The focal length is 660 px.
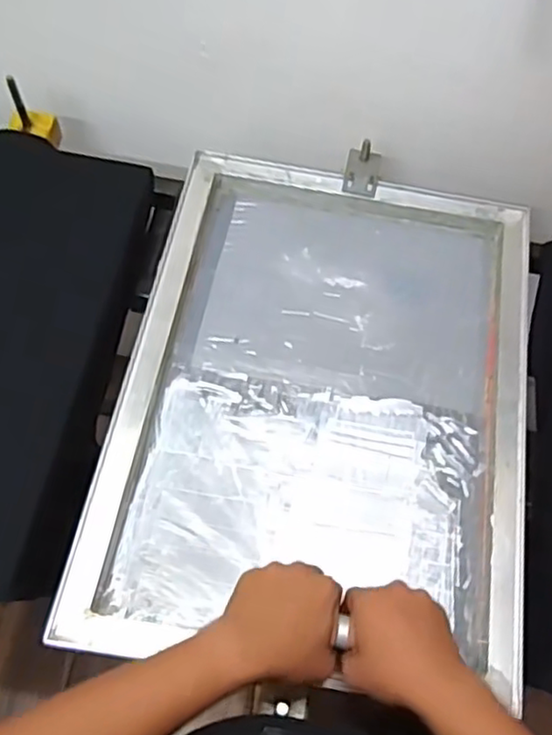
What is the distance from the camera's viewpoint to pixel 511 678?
600 millimetres

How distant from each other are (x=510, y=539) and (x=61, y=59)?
3.204ft

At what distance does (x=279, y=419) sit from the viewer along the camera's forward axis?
30.45 inches

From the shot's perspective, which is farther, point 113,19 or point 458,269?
point 113,19

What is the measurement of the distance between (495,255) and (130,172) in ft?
1.673

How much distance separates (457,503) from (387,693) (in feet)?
0.932

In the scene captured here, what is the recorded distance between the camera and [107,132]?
3.827 ft

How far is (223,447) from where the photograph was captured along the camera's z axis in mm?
749

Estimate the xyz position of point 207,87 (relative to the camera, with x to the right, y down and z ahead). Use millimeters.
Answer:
(-102, -425, 1096)

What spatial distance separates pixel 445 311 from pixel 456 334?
0.036m

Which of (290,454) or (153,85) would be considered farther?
(153,85)

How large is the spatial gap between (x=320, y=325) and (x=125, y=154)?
0.532 metres

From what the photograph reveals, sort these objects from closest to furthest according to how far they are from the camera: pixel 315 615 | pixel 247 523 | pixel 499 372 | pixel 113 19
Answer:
pixel 315 615 → pixel 247 523 → pixel 499 372 → pixel 113 19

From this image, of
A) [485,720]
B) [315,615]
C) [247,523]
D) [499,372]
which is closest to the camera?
[485,720]

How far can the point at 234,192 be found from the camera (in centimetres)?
94.7

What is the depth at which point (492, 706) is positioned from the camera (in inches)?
17.78

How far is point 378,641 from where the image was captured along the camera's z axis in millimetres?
506

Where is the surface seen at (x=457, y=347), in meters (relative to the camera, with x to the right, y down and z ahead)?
(0.230, -0.024, 0.833)

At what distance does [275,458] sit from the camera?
2.443ft

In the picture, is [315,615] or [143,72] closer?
[315,615]

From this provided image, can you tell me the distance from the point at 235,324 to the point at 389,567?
353 mm

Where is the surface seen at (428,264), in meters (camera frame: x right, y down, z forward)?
(0.206, -0.136, 0.902)

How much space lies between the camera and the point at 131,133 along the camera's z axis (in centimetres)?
115.8
